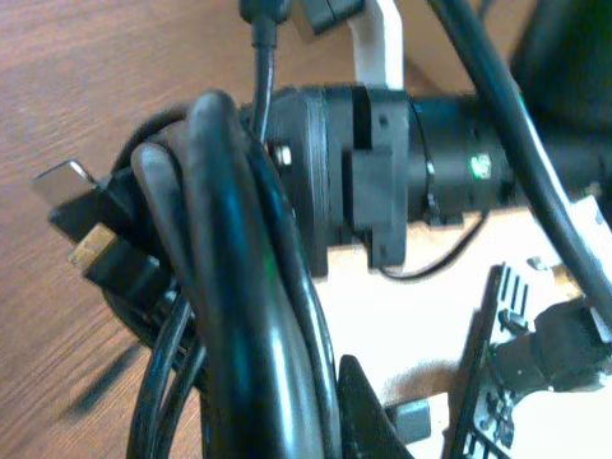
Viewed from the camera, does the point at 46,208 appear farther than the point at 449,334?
No

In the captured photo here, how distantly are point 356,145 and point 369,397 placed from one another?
0.281 ft

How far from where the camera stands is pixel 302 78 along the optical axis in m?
0.647

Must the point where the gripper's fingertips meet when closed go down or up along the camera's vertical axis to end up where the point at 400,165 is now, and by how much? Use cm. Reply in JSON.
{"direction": "up", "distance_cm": 5.5}

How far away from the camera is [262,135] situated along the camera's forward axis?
0.133m

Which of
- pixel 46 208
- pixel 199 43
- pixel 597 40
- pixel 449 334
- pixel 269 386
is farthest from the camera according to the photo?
pixel 199 43

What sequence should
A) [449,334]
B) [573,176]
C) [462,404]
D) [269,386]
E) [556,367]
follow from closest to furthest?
[269,386] → [573,176] → [556,367] → [462,404] → [449,334]

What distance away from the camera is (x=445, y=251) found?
60.4cm

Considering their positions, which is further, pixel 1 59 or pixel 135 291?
pixel 1 59

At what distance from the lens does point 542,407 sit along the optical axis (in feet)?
1.701

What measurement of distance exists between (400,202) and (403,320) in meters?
0.388

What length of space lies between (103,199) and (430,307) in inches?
18.37

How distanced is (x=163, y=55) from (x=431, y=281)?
454mm

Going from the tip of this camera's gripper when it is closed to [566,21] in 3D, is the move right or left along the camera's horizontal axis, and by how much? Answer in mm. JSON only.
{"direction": "right", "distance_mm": 79}

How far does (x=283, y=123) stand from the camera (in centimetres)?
13.3

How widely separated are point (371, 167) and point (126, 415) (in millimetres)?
288

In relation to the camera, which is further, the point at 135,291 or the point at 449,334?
the point at 449,334

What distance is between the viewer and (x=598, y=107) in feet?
0.458

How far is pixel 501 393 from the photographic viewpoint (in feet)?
1.566

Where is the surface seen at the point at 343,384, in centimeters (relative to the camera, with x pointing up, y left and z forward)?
(-2.8, -0.7, 7.5)

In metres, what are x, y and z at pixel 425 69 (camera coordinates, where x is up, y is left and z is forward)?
(0.346, -0.259, 0.878)

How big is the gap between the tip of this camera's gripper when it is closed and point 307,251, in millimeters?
54

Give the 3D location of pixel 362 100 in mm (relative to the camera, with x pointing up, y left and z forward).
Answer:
(42, -18, 132)

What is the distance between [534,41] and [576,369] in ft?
1.256

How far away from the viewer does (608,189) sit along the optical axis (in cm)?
17.6

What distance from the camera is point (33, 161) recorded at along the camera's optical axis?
382mm

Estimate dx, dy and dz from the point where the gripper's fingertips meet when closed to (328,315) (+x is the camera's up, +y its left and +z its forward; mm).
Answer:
(-59, -19, 353)
